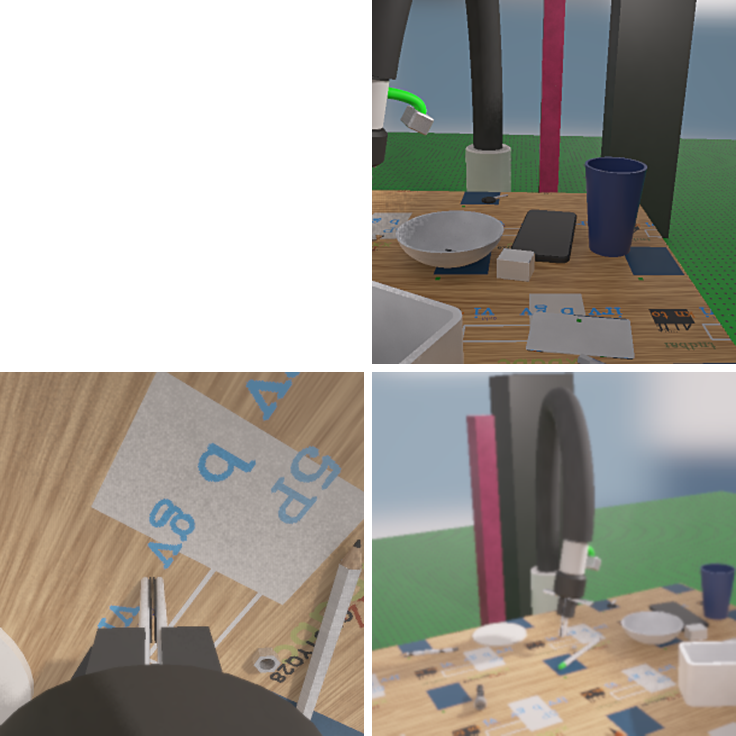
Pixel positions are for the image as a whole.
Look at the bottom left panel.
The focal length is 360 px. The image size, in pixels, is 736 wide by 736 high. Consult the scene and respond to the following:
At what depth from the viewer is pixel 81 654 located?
16.0 centimetres

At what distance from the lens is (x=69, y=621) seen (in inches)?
5.94

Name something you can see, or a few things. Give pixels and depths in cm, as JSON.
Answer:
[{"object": "pencil", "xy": [330, 628], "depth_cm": 14.2}, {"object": "nut", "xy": [266, 664], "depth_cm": 15.9}]

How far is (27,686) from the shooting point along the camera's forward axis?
16.5 cm

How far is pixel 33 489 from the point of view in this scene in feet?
0.396

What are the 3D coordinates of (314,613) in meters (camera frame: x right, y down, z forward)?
(0.052, 0.024, 0.148)

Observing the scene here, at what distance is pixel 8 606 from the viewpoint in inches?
5.77

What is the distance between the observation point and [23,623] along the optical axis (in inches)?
5.96

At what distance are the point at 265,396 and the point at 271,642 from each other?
0.322ft

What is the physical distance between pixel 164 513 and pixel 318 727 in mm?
136

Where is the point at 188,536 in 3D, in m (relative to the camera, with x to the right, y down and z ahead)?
(0.002, -0.007, 0.130)

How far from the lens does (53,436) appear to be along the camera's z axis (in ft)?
0.367

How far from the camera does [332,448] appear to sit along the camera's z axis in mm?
115
